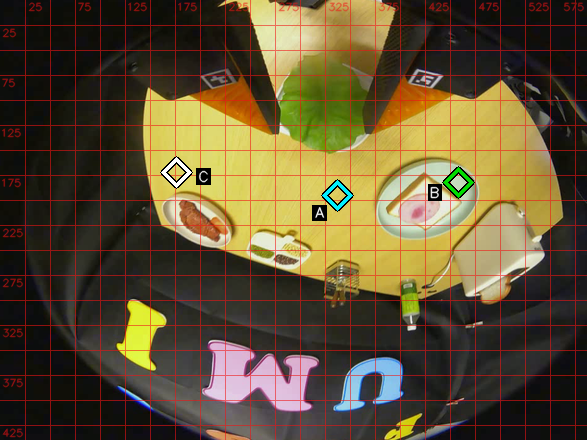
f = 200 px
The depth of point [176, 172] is 38.2 centimeters.
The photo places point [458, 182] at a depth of 26.7 centimeters.
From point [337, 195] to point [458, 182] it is 23.1 centimeters.
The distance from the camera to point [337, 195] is 37.1 centimeters.
